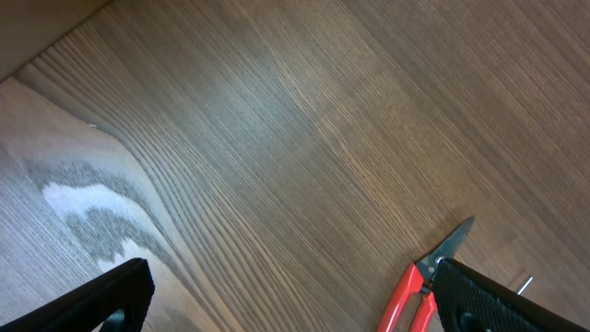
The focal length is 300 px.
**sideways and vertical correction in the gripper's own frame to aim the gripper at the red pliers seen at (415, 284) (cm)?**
12.3 centimetres right, 17.1 centimetres down

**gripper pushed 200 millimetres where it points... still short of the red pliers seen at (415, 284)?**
no

